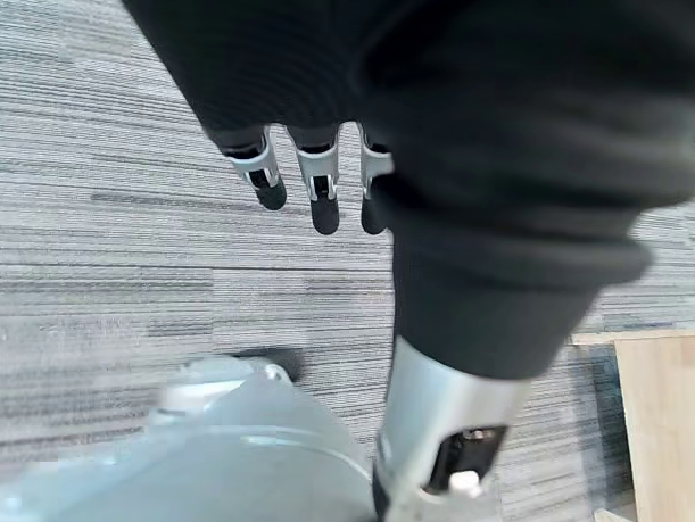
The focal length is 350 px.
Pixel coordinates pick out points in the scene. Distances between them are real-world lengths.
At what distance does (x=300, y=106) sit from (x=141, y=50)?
663 mm

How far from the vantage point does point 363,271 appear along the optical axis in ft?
1.960

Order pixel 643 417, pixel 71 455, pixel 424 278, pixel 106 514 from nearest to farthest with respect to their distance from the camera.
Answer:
pixel 424 278 < pixel 106 514 < pixel 71 455 < pixel 643 417

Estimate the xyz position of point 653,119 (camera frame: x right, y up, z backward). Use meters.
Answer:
(0.037, 0.017, -0.043)

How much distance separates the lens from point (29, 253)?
0.483 metres

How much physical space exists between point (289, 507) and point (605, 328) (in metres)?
0.931

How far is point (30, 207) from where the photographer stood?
49.4 centimetres

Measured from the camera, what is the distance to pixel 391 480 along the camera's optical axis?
77 millimetres

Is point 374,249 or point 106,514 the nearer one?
point 106,514

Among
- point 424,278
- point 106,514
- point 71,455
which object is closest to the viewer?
point 424,278

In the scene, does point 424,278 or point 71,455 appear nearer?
point 424,278

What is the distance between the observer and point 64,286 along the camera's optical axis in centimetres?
48.8

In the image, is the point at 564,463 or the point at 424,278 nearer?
the point at 424,278

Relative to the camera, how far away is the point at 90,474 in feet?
0.453

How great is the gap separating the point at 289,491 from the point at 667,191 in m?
0.124

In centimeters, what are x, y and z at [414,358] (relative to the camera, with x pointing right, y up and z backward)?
(1.3, -1.9, -6.8)

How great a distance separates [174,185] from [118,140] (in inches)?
3.87

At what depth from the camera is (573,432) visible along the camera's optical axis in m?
0.715

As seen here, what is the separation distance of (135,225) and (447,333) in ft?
1.879

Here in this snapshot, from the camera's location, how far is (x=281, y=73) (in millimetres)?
67

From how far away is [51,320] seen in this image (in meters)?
0.476

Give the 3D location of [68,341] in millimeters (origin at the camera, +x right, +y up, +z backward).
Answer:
(-367, -108, -476)

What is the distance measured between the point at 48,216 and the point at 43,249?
0.046m
